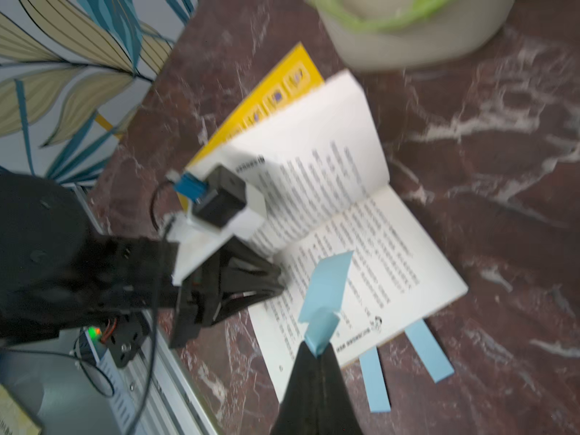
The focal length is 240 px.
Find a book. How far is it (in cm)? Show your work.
Location: (309, 156)
Edges: (256, 124), (374, 346)
Apparent size = √((374 − 256)² + (346 − 124)²) = 251 px
Real size ≈ 21.6 cm
Depth = focal length × real size / apparent size = 240 × 21.6 / 251 = 20.7 cm
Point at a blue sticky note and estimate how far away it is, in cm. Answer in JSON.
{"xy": [374, 382], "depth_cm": 23.5}
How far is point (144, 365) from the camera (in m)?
0.357
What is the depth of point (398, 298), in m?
0.230
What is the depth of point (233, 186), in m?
0.177
